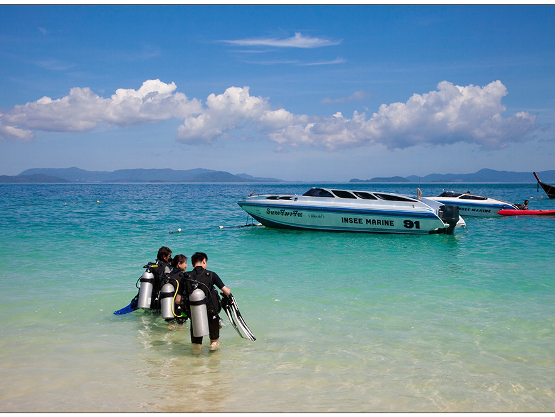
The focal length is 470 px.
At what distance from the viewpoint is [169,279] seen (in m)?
7.06

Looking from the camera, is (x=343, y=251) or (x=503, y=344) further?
(x=343, y=251)

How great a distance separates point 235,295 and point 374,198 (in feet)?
41.2

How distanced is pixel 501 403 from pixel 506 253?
12625mm

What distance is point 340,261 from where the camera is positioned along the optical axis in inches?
567

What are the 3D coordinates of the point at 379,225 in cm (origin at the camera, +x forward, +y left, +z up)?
(2058, -451, -75)

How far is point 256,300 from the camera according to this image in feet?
31.7

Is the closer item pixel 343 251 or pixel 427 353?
pixel 427 353

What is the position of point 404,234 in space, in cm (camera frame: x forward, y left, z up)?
(2059, -560, -117)

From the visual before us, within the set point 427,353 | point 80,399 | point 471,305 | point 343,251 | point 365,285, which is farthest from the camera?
point 343,251

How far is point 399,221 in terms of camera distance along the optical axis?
20443 millimetres

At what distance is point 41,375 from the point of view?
18.8 feet

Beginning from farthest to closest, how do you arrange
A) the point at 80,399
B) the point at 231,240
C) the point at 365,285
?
1. the point at 231,240
2. the point at 365,285
3. the point at 80,399

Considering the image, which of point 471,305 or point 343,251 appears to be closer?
point 471,305

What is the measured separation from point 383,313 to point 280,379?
3.53 meters

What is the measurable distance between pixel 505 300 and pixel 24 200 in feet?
176

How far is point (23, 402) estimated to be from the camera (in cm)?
507

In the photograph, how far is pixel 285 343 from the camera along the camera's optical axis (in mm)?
6972

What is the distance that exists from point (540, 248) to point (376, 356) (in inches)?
549

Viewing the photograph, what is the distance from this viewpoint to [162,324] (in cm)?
774

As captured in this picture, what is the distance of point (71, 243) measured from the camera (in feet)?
61.4

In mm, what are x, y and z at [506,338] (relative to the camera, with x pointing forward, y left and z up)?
(7118, -3524, -2003)

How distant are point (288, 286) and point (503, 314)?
462cm
